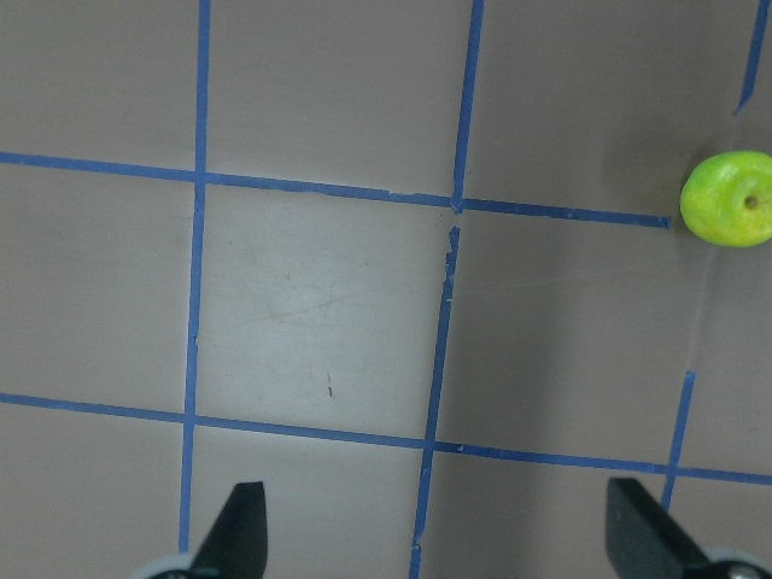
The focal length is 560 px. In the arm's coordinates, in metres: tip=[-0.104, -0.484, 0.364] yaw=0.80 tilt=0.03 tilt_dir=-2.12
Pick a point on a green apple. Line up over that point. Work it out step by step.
Green apple: at (727, 192)
Where the gripper would land: (416, 305)
Offset right in the image ≈ 0.252 m
Offset up in the image ≈ 0.097 m
Image right, in the arm's axes = (cos(yaw), sin(yaw)) = (cos(0.80), sin(0.80)) = (0.697, 0.717)
Image up, in the arm's axes = (-sin(yaw), cos(yaw)) = (-0.717, 0.697)
Move = offset right × image right + offset up × image up = 0.252 × (0.697, 0.717) + 0.097 × (-0.717, 0.697) = (0.106, 0.248) m
Target = tip + move = (-0.104, -0.484) + (0.106, 0.248) = (0.002, -0.236) m
Distance to move = √(0.106² + 0.248²) = 0.270 m
Lined up before moving (within 0.02 m)? 0.270 ≥ 0.02, so no
